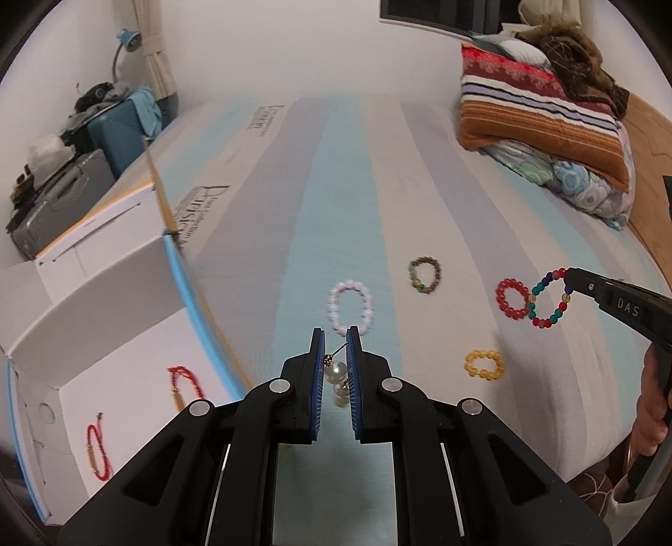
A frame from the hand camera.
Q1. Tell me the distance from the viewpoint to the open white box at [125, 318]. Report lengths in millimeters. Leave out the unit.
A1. 248

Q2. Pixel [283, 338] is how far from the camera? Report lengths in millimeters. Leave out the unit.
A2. 290

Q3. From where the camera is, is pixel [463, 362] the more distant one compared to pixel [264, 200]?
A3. No.

